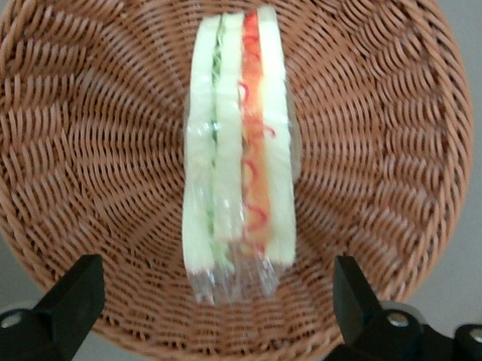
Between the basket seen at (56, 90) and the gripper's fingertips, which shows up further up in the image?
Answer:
In the image, the basket seen at (56, 90) appears further up.
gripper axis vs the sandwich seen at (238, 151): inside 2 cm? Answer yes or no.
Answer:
No.
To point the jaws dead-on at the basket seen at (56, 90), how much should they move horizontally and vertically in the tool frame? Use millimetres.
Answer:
To line the gripper up with the basket seen at (56, 90) in its own frame, it should move 117 mm to the left and 66 mm up.
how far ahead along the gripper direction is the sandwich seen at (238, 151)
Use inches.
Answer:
The sandwich seen at (238, 151): 0.9 in.
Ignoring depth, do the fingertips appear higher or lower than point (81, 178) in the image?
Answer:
In the image, the fingertips appear lower than point (81, 178).
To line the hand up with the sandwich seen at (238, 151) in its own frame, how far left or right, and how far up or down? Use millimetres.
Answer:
Move the gripper 7 mm to the right and 42 mm up.
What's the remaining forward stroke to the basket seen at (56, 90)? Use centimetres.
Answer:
Still 11.1 cm.
